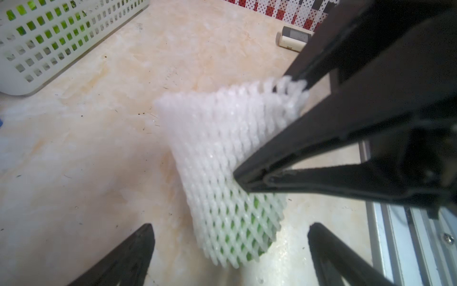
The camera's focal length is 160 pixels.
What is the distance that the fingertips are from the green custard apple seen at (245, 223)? 10 mm
